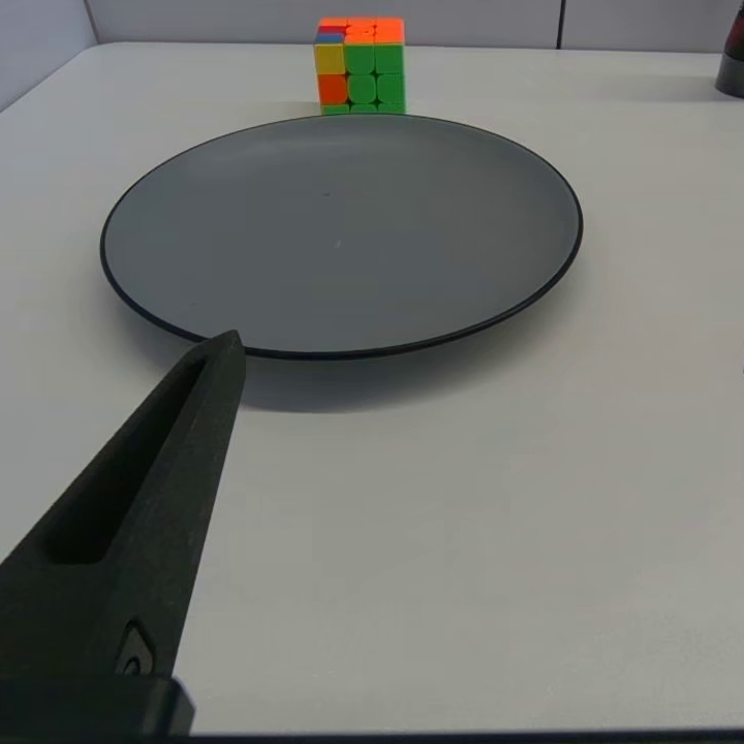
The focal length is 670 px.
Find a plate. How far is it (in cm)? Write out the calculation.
Pixel: (340, 234)
Opposite edges: (100, 245), (581, 229)
Size in pixels = √((581 - 100)² + (245 - 229)²) = 481 px
True size ≈ 21.6 cm
Distance from the camera = focal length · true size / size in pixels = 670 · 21.6 / 481 = 30.1 cm
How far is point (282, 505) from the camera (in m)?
0.219
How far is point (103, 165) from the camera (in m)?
0.401
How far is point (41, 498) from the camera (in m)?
0.219
